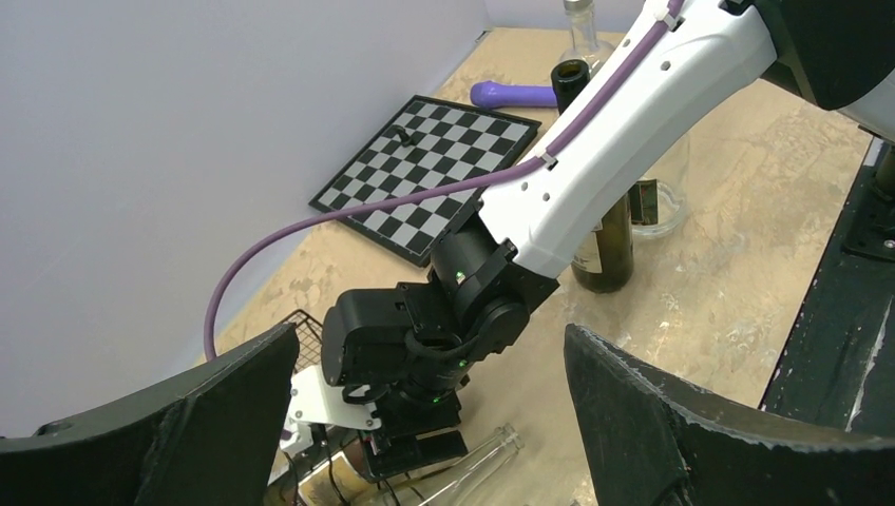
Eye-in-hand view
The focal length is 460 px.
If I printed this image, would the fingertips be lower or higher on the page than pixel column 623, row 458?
higher

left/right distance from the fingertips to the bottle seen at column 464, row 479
1.8 centimetres to the right

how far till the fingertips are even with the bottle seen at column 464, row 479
~5.4 centimetres

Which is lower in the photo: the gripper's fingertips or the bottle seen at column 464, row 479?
the bottle seen at column 464, row 479

